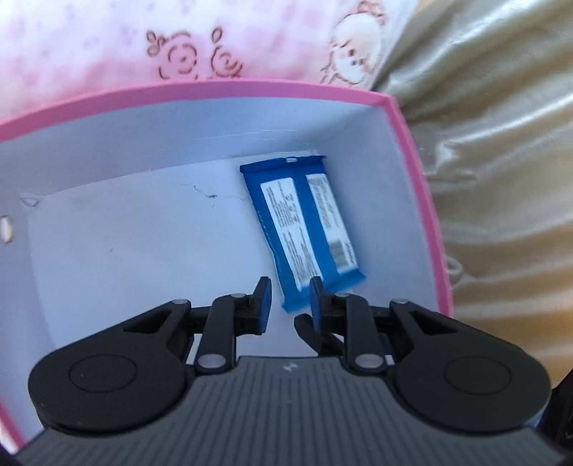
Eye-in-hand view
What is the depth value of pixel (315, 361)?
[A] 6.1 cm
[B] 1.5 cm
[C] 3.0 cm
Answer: [A] 6.1 cm
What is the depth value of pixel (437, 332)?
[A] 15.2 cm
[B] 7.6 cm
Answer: [B] 7.6 cm
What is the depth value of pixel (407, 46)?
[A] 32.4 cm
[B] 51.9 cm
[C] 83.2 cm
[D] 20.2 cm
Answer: [A] 32.4 cm
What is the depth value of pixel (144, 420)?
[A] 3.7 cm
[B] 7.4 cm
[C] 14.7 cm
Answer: [A] 3.7 cm
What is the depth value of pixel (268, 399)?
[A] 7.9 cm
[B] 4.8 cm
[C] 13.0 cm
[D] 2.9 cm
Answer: [B] 4.8 cm
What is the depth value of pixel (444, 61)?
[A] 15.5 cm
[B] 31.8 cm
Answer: [B] 31.8 cm
